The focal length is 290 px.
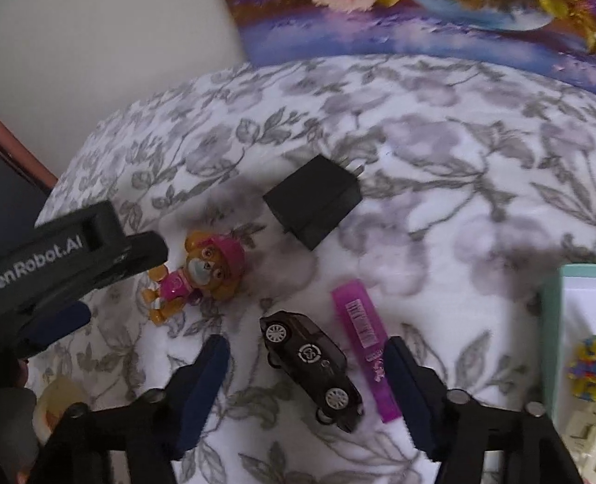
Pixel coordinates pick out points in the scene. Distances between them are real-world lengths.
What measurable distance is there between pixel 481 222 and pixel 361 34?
0.871ft

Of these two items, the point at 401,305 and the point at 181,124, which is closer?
the point at 401,305

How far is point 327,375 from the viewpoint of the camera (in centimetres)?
12.0

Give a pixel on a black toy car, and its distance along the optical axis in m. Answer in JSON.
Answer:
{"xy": [311, 370], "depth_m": 0.122}

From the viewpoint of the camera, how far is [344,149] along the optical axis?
20.6cm

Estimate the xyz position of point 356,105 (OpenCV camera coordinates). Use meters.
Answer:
(0.054, -0.128, 0.242)

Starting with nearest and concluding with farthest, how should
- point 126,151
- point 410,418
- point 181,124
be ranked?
point 410,418 < point 181,124 < point 126,151

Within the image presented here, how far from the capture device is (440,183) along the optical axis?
0.580ft

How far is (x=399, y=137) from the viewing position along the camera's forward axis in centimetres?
19.5

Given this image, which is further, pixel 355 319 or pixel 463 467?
pixel 355 319

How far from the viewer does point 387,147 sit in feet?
0.656

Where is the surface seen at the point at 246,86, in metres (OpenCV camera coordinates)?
(-0.068, -0.203, 0.331)

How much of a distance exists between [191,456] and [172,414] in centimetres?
12.4

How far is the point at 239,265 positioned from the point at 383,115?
17.4 cm

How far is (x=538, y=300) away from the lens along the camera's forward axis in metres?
0.122

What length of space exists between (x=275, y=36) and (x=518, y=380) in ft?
1.388

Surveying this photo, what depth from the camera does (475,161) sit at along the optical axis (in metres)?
0.176

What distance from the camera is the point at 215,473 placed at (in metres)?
0.131
